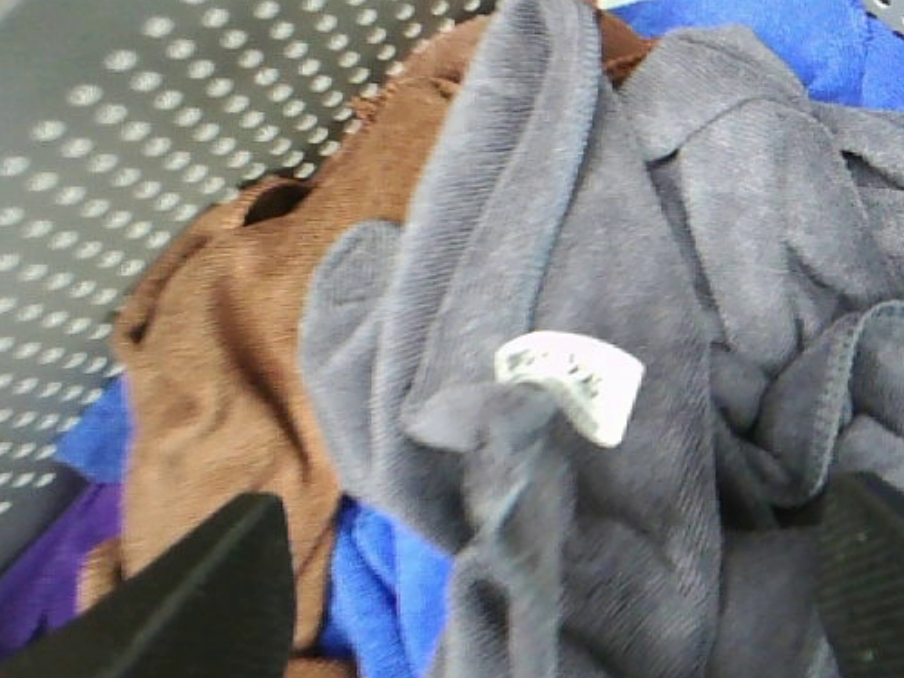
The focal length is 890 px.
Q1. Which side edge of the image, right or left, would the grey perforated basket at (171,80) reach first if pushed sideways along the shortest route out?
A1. left

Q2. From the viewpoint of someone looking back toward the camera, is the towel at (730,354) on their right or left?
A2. left

